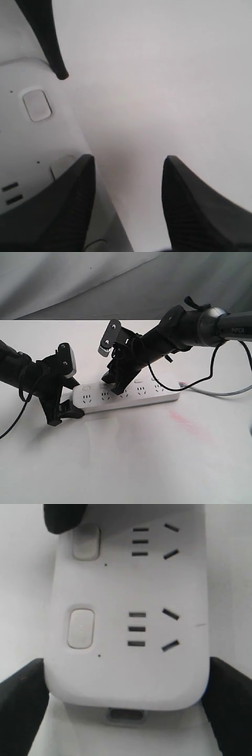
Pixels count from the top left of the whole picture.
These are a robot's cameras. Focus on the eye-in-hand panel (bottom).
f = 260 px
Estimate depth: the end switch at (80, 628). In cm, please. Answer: Roughly 11.5 centimetres.
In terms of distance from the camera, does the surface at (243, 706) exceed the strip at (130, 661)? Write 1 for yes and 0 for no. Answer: 0
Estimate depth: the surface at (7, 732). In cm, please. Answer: Roughly 8.5 centimetres.
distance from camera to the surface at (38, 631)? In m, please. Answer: Roughly 0.147 metres.
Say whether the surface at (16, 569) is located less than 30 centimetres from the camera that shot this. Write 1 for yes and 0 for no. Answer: 1
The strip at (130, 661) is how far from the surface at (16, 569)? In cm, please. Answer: Roughly 9.8 centimetres.
